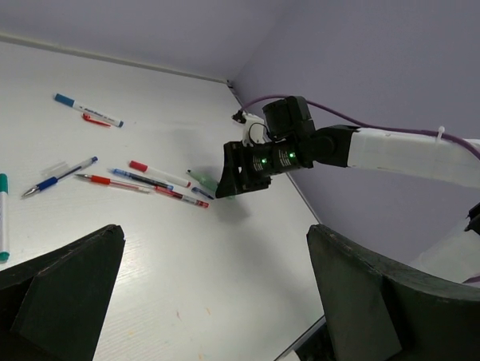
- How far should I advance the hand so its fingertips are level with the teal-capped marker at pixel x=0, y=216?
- Approximately 14.2 centimeters.
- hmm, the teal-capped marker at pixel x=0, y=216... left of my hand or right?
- Left.
